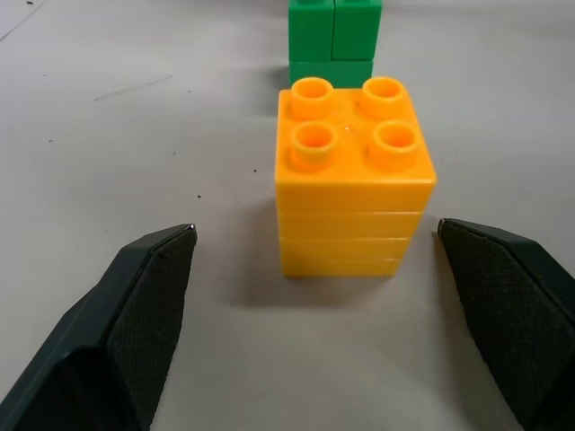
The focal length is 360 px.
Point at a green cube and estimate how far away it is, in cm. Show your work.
Pixel: (356, 22)
Endpoints: (334, 28), (377, 31)
Apparent span = √((377 − 334)² + (31 − 28)²) = 43 px
Actual span ≈ 1.5 cm
Distance from the camera = focal length × actual span ÷ apparent span = 360 × 1.5 ÷ 43 = 12.6 cm
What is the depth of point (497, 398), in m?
0.08
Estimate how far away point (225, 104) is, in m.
0.14
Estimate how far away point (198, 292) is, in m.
0.10
